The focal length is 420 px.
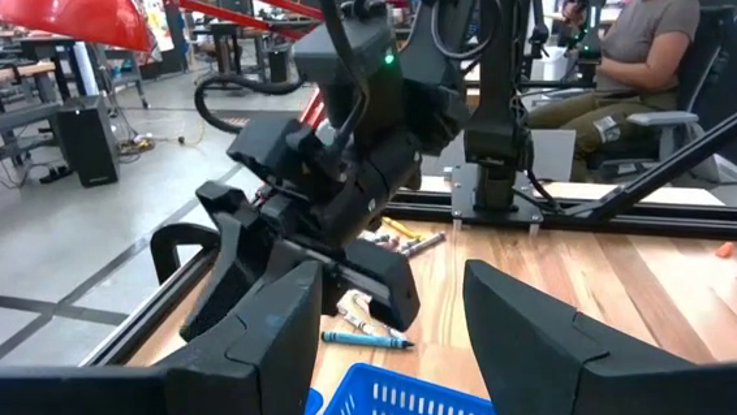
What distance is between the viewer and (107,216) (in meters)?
2.62

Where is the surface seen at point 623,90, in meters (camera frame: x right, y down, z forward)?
(0.942, -0.435, 1.578)

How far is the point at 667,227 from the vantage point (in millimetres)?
584

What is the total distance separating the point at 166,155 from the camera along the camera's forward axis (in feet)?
11.98

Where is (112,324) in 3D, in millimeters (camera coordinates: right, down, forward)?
(-1058, 484, 1699)

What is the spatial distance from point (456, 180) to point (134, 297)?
5.640 ft

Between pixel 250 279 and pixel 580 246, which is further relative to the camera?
pixel 580 246

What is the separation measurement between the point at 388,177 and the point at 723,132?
48.1 centimetres

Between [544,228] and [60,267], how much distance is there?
2375 mm

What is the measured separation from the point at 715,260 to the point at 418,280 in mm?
376

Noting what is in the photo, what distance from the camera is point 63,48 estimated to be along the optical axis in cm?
341.5

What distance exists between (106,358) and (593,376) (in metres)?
0.44

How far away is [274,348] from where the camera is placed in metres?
0.06

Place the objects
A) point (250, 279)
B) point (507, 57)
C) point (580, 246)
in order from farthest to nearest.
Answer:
1. point (580, 246)
2. point (507, 57)
3. point (250, 279)

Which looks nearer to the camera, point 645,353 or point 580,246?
point 645,353

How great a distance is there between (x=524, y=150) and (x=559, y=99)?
124.3cm

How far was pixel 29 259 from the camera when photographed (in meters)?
2.17

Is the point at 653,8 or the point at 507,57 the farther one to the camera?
the point at 653,8

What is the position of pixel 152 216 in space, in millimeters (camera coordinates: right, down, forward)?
(-1358, 57, 2608)

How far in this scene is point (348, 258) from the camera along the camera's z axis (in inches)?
9.30

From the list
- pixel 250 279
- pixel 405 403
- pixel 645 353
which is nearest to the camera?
pixel 645 353

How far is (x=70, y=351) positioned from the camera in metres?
1.56

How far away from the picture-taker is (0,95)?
10.116 ft
